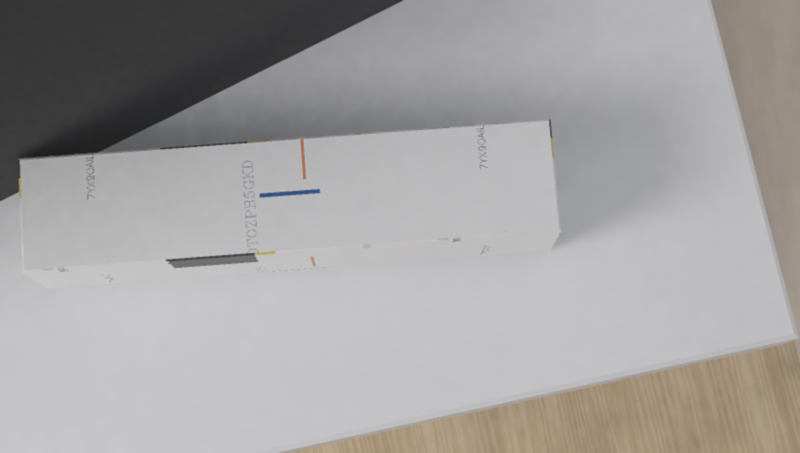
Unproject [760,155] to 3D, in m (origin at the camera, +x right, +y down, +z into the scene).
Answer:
(0.299, -0.059, 1.339)

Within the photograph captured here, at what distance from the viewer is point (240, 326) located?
0.624 m

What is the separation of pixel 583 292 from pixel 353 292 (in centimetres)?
8.9

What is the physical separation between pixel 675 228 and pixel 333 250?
0.455ft

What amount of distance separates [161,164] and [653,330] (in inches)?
7.82

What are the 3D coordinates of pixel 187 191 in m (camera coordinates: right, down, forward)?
(-0.077, -0.013, 0.588)

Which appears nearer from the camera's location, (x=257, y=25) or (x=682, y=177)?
(x=257, y=25)

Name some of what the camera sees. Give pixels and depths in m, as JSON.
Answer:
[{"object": "box", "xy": [289, 204], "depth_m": 0.587}]

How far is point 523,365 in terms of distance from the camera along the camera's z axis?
0.622 m

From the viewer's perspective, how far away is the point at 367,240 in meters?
0.585

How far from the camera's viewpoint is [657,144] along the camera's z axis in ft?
2.090

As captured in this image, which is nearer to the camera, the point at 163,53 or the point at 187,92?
the point at 163,53

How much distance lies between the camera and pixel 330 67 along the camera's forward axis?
2.106ft

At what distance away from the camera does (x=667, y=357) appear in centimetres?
62.3

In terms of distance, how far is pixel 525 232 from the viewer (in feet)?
1.922

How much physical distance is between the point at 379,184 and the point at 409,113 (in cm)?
6.0

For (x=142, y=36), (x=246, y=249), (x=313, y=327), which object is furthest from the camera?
(x=313, y=327)

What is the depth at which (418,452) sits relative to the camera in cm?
134.2
